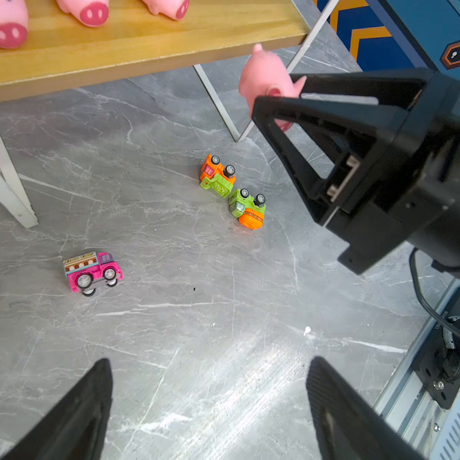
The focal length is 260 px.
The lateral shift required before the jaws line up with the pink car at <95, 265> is 110 mm to the left.
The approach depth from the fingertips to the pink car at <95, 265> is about 146 mm.
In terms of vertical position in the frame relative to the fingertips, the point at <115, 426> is further down.
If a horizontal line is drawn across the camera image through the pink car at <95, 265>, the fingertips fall below it.
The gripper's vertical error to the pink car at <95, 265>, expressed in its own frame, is 56 mm down.
